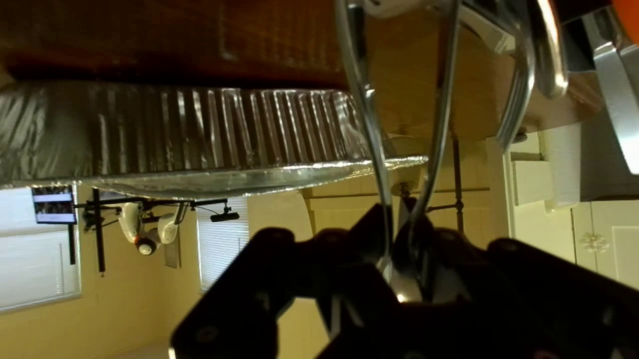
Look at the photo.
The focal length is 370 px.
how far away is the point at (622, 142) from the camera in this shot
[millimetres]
~286 millimeters
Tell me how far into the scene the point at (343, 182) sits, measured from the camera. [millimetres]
~2077 millimeters
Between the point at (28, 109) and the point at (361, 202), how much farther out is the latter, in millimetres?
~1791 millimeters
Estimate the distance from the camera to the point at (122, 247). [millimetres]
~3869 millimeters
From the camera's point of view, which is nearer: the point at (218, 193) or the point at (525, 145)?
The point at (218, 193)
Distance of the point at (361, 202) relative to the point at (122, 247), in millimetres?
~3041 millimeters
